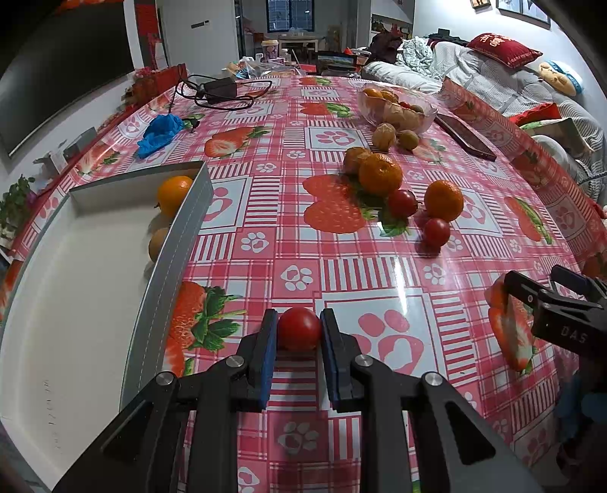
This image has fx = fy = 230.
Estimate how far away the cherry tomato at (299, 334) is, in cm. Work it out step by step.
True span ≈ 2.2 cm
Endpoints: (299, 306), (299, 352)
Span in pixels = 352 − 306 = 46 px
Distance from the camera = focal length × true span / span in pixels = 230 × 2.2 / 46 = 11.0 cm
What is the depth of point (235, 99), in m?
0.371
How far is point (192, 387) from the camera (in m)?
0.065
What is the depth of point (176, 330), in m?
0.123
